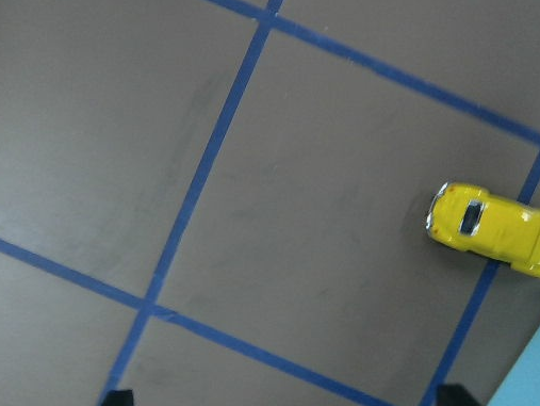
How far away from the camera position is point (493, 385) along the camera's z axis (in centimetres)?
39.6

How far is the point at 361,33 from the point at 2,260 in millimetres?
329

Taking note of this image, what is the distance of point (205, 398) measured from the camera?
39.1cm

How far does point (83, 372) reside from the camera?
38.7 centimetres

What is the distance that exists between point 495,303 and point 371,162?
149mm

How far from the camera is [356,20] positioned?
0.38 metres

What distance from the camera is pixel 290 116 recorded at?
379mm

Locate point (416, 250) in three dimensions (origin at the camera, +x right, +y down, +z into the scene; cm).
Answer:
(11.5, 3.8, 39.0)

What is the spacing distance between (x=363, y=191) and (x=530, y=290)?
0.15 metres

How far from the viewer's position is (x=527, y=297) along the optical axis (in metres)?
0.39

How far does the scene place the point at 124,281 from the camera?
38.3 centimetres

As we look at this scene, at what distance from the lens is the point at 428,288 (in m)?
0.39

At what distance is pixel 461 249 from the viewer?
0.37 meters

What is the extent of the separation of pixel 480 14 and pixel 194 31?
0.21 meters

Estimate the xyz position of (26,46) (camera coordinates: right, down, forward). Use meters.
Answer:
(-0.185, -0.119, 0.369)

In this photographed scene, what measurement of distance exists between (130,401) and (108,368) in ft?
0.91

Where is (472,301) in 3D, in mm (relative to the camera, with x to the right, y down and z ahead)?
(159, 77, 393)
